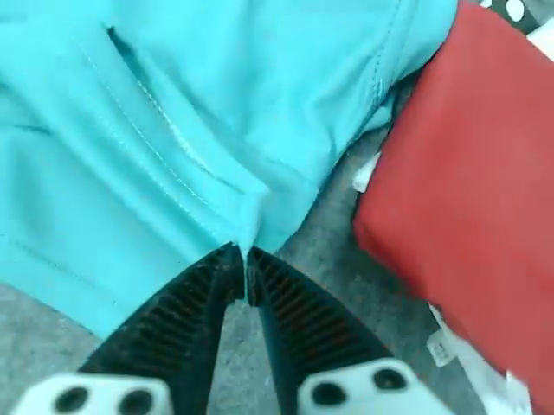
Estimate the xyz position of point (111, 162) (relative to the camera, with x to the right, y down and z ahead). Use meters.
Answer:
(-0.065, -0.016, 0.159)

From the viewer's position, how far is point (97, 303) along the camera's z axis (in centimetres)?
16.8

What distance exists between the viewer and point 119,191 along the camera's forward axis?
0.529 feet

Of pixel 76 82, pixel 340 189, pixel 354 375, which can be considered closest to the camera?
pixel 354 375

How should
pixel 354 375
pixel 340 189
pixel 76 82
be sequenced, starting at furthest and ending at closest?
pixel 340 189 > pixel 76 82 > pixel 354 375

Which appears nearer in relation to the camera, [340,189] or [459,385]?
[340,189]

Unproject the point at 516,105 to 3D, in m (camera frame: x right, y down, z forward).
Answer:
(0.104, -0.041, 0.168)

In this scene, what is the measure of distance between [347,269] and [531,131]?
4.07 inches

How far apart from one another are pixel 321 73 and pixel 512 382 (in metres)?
0.150

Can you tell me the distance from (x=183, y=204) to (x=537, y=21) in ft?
0.665

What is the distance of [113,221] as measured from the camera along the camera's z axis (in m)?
0.165

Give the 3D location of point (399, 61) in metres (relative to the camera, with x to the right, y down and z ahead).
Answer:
(0.053, -0.059, 0.165)

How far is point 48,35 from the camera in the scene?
0.491 ft

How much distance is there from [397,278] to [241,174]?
112 mm

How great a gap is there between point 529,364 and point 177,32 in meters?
0.197

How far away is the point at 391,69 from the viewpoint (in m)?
0.165

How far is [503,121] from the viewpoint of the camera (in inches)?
6.49

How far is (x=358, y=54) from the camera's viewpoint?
165mm

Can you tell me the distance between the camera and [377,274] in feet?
0.698

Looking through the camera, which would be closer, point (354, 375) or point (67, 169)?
point (354, 375)

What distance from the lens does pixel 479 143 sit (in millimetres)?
160

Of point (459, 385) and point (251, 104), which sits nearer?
point (251, 104)

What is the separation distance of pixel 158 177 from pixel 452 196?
4.61 inches
